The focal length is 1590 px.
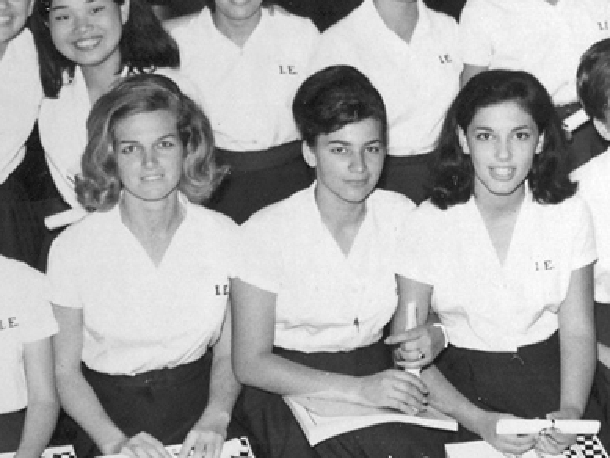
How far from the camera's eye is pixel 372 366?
12.1 feet

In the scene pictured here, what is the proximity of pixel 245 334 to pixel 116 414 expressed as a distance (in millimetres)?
338

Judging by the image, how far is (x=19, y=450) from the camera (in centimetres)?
355

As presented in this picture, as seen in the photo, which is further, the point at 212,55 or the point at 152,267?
the point at 212,55

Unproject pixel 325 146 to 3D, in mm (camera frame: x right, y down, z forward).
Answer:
(46, -182, 3555)

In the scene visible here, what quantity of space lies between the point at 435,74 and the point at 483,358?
1.04m

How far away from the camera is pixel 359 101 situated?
3516 mm

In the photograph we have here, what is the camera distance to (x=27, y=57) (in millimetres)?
4318

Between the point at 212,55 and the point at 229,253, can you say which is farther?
the point at 212,55

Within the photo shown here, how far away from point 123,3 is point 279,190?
652 mm

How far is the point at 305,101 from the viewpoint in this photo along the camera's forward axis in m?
3.56

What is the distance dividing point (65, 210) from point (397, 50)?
1.00 metres

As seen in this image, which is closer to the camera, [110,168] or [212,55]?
[110,168]

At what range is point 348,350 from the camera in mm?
3687

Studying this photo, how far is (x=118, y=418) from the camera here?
11.9 feet

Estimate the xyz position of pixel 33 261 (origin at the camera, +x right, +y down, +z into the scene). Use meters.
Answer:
(-0.70, 0.08, 4.21)

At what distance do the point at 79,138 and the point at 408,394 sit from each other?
1225mm

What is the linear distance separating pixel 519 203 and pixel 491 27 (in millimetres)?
997

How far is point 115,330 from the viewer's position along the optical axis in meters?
3.60

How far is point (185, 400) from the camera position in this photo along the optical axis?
3.64 metres

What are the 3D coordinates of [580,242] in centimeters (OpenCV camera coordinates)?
(63, 3, 361)
